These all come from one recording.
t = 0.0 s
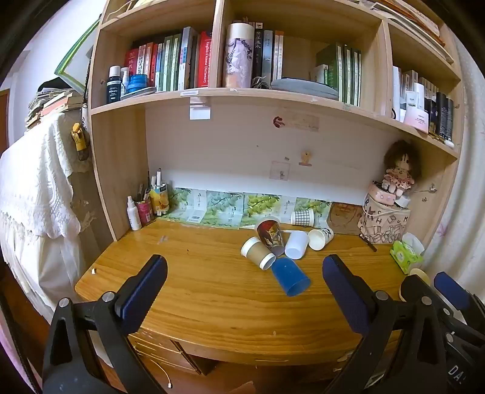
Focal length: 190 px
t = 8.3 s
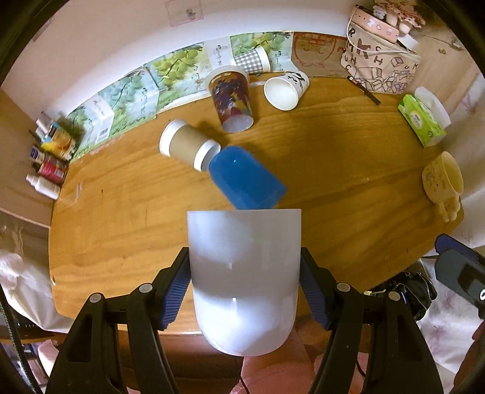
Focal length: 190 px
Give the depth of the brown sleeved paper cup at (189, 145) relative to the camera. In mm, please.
264 millimetres or so.
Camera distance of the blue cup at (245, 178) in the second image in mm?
It's roughly 235 millimetres from the lens.
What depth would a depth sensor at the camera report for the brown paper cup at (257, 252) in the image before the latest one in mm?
Roughly 501 millimetres from the viewpoint.
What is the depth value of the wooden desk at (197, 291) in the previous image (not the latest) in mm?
I'd say 426 millimetres.
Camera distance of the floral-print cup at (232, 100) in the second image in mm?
Depth: 272 millimetres.
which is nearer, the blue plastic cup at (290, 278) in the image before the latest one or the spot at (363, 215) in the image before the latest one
Looks like the blue plastic cup at (290, 278) in the image before the latest one.
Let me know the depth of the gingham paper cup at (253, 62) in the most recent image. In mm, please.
It's 330 millimetres away.
